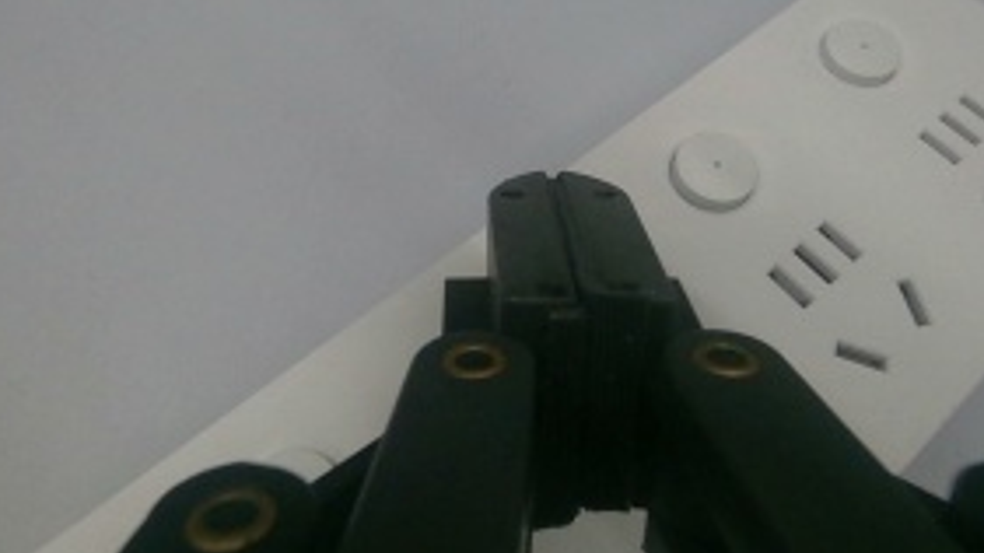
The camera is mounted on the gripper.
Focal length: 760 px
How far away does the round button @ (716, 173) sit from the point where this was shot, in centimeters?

about 12.7 centimeters

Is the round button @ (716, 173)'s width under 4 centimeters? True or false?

true

